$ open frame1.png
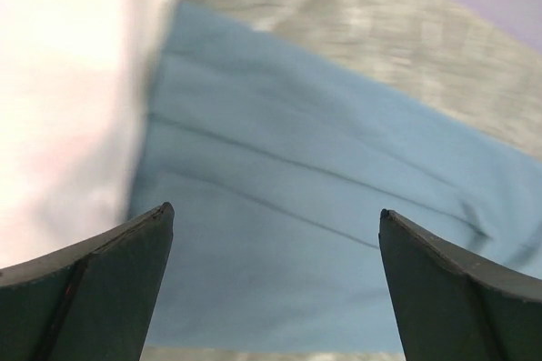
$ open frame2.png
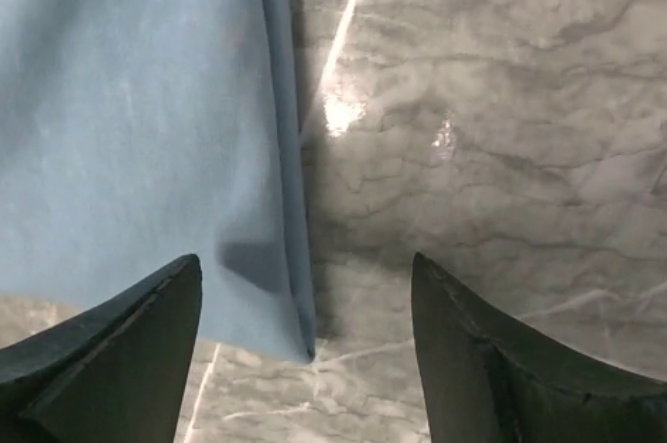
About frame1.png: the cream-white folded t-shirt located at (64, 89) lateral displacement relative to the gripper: 10 cm to the left.
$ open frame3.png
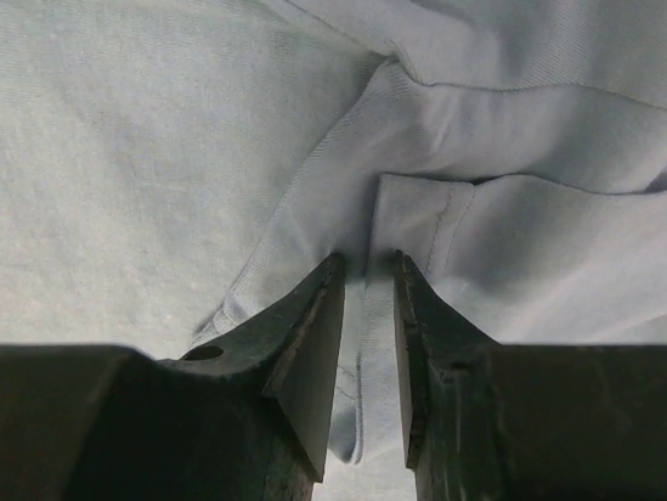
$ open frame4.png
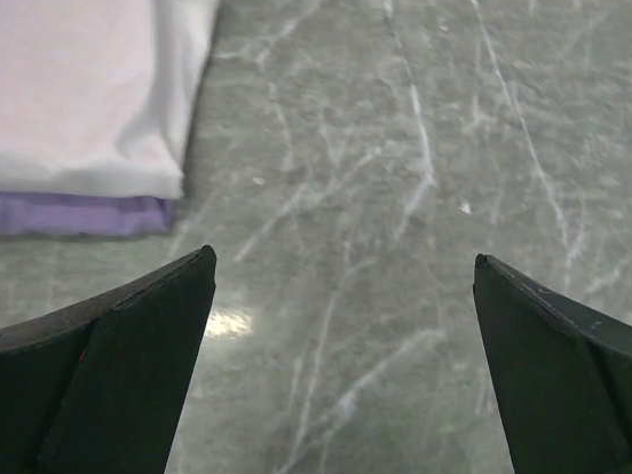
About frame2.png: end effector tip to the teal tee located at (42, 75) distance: 10 cm.
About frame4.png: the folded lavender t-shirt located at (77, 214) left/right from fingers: 18 cm to the left.
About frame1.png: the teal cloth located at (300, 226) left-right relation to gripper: Right.
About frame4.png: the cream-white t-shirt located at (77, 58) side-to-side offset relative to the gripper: 18 cm to the left.
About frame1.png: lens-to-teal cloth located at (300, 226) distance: 32 cm.
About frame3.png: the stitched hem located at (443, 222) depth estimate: 14 cm.
